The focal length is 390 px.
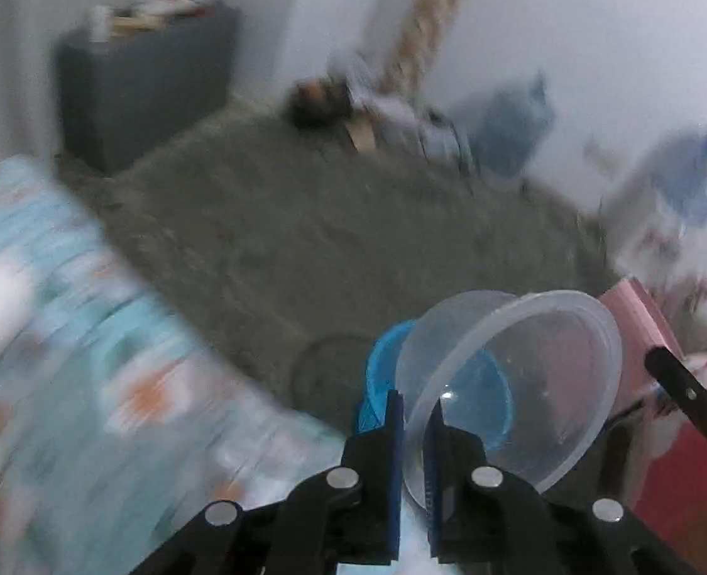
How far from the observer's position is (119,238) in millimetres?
834

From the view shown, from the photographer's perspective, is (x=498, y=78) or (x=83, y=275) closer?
(x=83, y=275)

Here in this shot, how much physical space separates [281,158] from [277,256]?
16.25 inches

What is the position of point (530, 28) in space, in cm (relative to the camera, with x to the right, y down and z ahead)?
(62.1, -99.9, 111.1)

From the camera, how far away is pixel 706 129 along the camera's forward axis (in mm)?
966

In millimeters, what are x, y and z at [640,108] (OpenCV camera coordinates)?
(1091, -739, 1093)

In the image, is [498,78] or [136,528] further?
[498,78]

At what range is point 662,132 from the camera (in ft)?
3.592

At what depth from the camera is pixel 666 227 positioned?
1.163 m

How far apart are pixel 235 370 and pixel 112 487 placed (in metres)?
0.574

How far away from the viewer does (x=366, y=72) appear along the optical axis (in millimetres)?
1386

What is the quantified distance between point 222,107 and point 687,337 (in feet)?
7.029

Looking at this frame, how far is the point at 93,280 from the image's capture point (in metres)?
0.244

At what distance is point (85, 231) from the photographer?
0.934 feet

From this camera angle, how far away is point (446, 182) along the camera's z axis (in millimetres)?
1323

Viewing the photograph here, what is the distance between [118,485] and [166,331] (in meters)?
0.108

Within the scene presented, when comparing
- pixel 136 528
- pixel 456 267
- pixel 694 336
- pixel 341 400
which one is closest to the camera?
pixel 136 528

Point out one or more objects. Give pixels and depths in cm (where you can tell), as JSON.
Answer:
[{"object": "patterned light-blue bedspread", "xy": [61, 359]}, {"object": "dark grey box", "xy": [149, 82], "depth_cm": 84.7}, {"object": "grey carpet", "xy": [312, 227], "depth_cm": 101.3}, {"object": "blue bucket", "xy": [388, 359]}, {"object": "clear plastic bowl", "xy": [526, 384]}]
